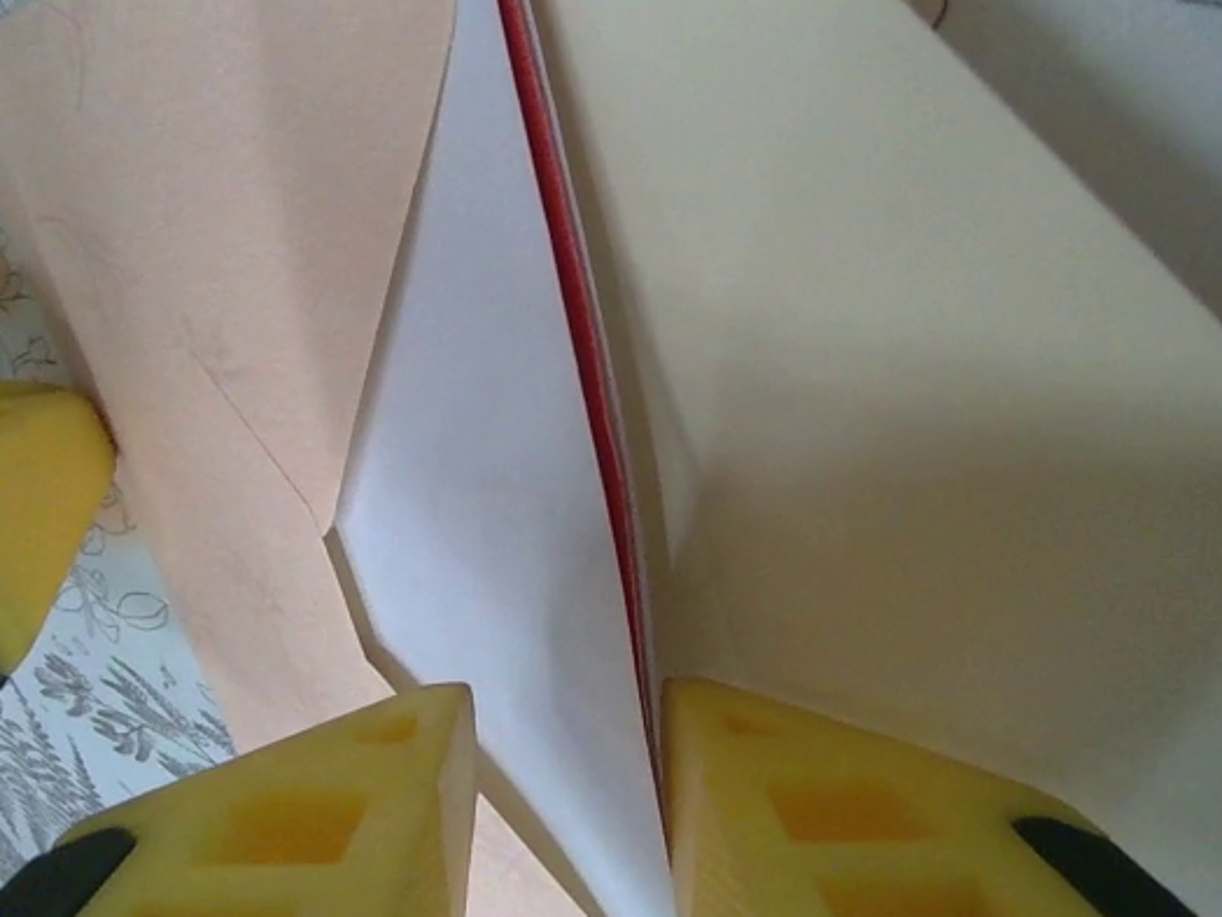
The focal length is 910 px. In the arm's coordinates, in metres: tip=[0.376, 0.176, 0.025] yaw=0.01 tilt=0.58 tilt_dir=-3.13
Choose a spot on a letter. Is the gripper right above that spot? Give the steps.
Letter: at (481, 519)
Going straight down, the gripper lands at: (622, 659)
Gap right in the image ≈ -0.018 m
Gap up in the image ≈ 0.012 m
Image right, in the arm's axes = (cos(yaw), sin(yaw)) = (cos(0.01), sin(0.01)) = (1.000, 0.010)
Image up, in the arm's axes = (-sin(yaw), cos(yaw)) = (-0.010, 1.000)
Move = gap right × image right + gap up × image up = -0.018 × (1.000, 0.010) + 0.012 × (-0.010, 1.000) = (-0.018, 0.012) m
Target = tip + move = (0.376, 0.176) + (-0.018, 0.012) = (0.358, 0.188) m
Length of the move = √((-0.018)² + 0.012²) = 0.022 m
Lined up (within 0.02 m)? 0.022 ≥ 0.02, so no
